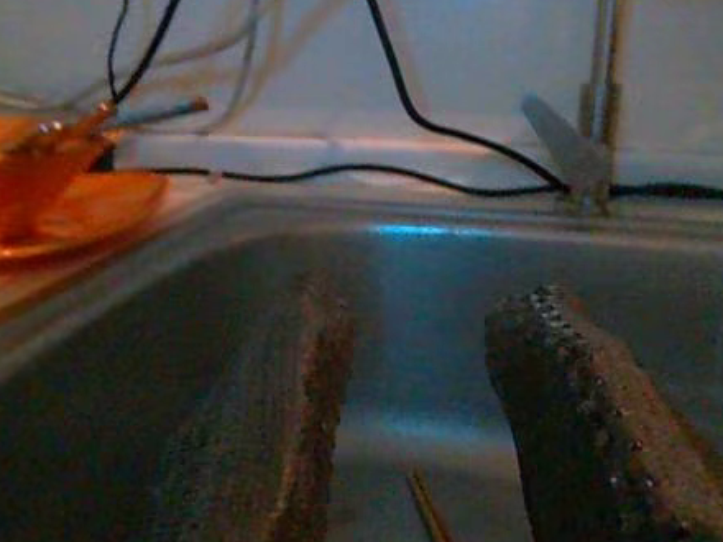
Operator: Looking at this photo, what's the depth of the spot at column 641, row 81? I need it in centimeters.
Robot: 46.4
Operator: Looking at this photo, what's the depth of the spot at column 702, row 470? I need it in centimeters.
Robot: 6.3
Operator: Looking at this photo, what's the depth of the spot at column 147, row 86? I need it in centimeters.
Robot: 54.5
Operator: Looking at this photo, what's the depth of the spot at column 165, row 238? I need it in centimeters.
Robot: 40.8
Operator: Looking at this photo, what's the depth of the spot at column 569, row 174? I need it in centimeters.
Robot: 42.9
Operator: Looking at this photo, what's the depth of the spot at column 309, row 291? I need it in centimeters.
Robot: 9.0
